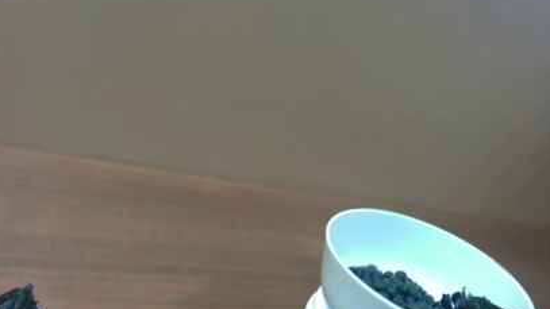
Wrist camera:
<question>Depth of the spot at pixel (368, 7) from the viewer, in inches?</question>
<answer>I'd estimate 23.7 inches.</answer>
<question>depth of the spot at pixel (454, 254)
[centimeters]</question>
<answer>Approximately 41.8 centimeters.</answer>
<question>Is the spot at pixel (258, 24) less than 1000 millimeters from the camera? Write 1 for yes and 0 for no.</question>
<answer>1</answer>
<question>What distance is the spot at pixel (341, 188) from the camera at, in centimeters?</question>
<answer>Roughly 70.8 centimeters from the viewpoint.</answer>
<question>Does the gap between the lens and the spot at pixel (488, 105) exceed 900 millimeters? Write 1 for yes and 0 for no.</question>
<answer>0</answer>
